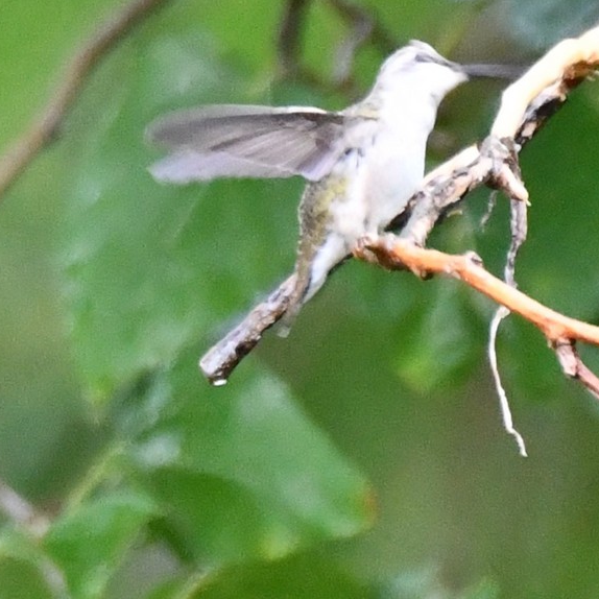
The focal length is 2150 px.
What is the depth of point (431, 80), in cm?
42.6
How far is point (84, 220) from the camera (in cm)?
47.2
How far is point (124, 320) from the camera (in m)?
0.46
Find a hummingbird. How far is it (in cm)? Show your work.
Location: (324, 152)
Edges: (159, 180), (511, 72)
Size in the image = √((511 − 159)² + (180 − 72)²) = 368 px
True size ≈ 7.1 cm
Distance from the camera = focal length × true size ÷ size in the image = 2150 × 7.1 ÷ 368 = 41.5 cm
